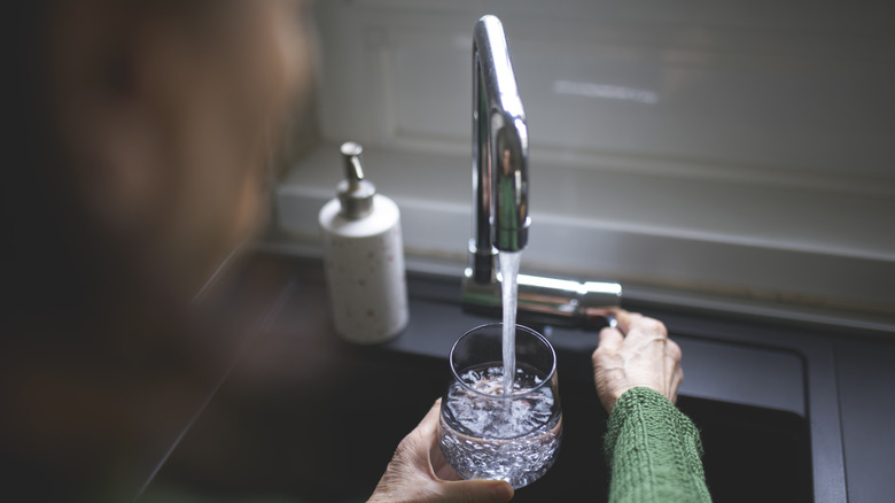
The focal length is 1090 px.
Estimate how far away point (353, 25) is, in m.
1.017
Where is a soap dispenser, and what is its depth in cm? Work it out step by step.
Location: (363, 258)
Endpoints: (349, 141), (374, 341)
Span in the image = sqrt((374 - 349)**2 + (341 - 141)**2) = 202 px
Real span ~ 16.2 cm
Distance from the camera = focal length * real span / span in the image = 1090 * 16.2 / 202 = 87.4 cm
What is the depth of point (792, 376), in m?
0.894
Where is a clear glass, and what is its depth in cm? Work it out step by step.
Location: (499, 413)
Endpoints: (500, 479), (502, 324)
Span in the image = sqrt((502 - 500)**2 + (479 - 324)**2) = 155 px
Real span ~ 10.7 cm
Distance from the camera = focal length * real span / span in the image = 1090 * 10.7 / 155 = 75.2 cm
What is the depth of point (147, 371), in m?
0.827
